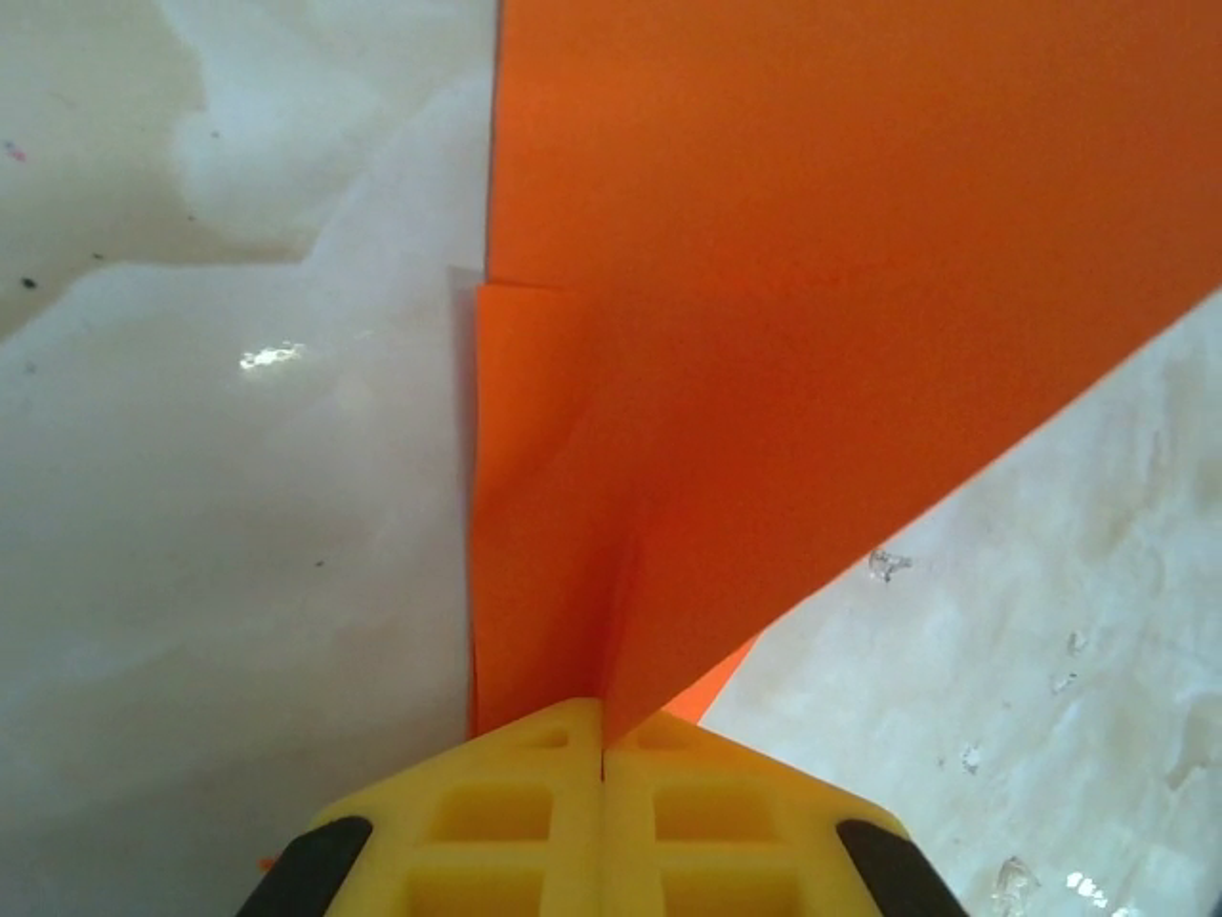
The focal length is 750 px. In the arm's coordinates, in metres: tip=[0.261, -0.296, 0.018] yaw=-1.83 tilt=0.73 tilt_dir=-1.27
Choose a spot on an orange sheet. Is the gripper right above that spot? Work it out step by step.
Orange sheet: pixel (816, 247)
Where the gripper would land: (586, 728)
Offset right in the picture: about 0.028 m
Offset up in the picture: about 0.062 m
Picture right, in the arm's axes = (cos(yaw), sin(yaw)) = (cos(-1.83), sin(-1.83)) = (-0.256, -0.967)
Picture up, in the arm's axes = (-sin(yaw), cos(yaw)) = (0.967, -0.256)
Move = offset right * picture right + offset up * picture up = 0.028 * (-0.256, -0.967) + 0.062 * (0.967, -0.256) = (0.053, -0.043) m
New position = tip + move = (0.261, -0.296) + (0.053, -0.043) = (0.314, -0.339) m
Length of the move = sqrt(0.053^2 + (-0.043)^2) = 0.068 m
Lined up (within 0.02 m)? 0.068 >= 0.02, so no
